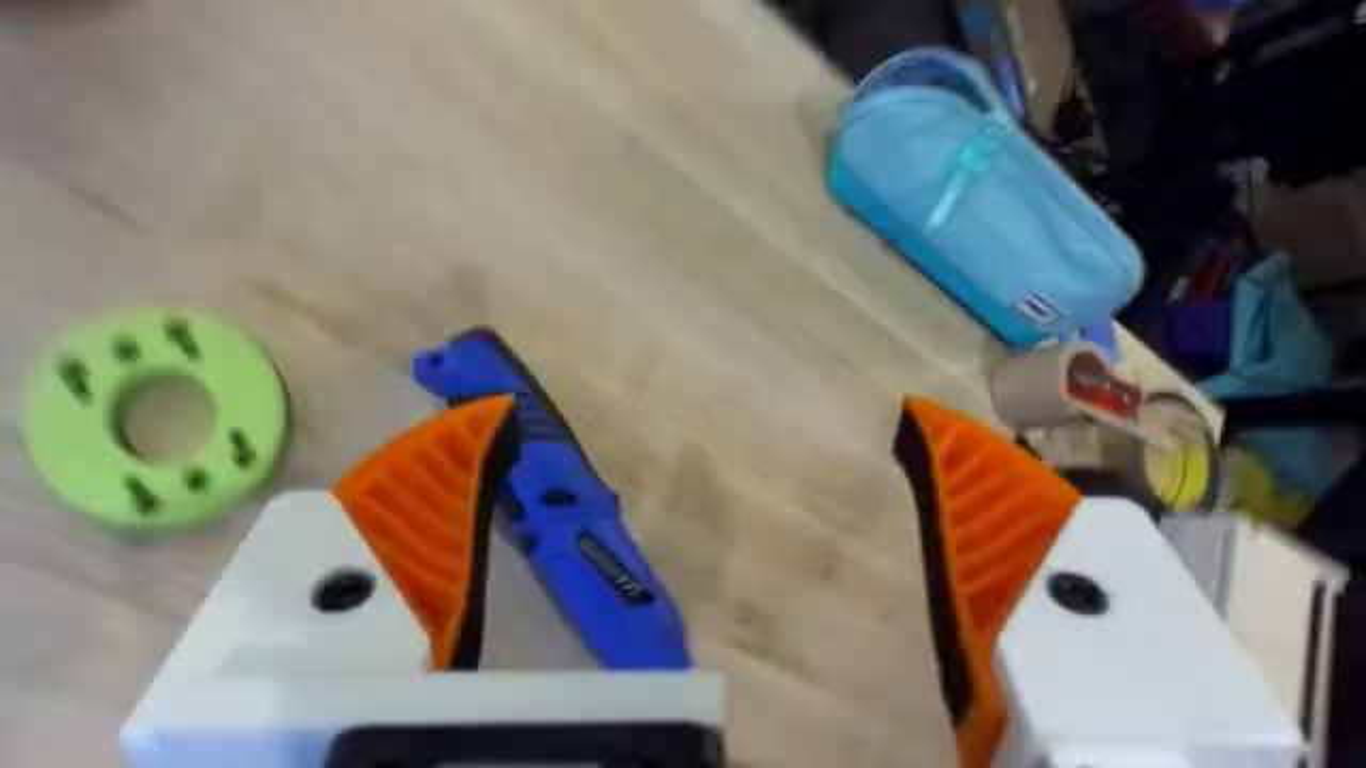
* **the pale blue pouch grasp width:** 4 inches.
